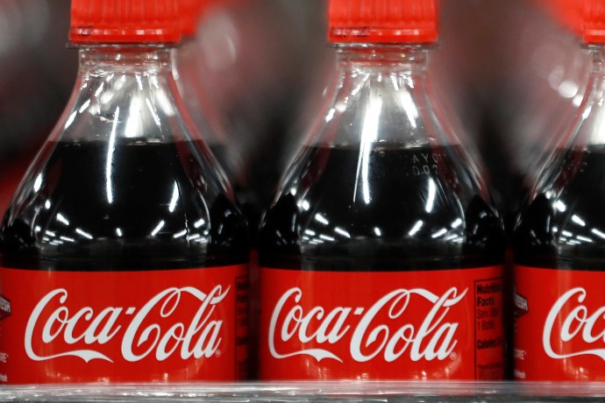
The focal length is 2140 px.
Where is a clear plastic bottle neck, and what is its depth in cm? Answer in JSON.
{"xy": [380, 99], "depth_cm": 60.2}
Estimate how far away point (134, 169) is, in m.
0.578
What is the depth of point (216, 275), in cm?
56.5
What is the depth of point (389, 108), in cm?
60.1
